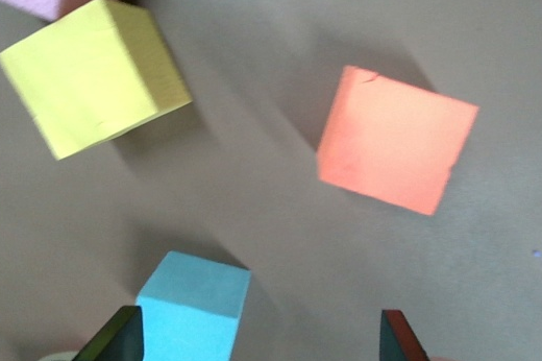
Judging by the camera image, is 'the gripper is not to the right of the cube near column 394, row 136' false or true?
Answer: true
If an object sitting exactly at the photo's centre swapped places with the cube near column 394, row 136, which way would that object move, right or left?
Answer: right
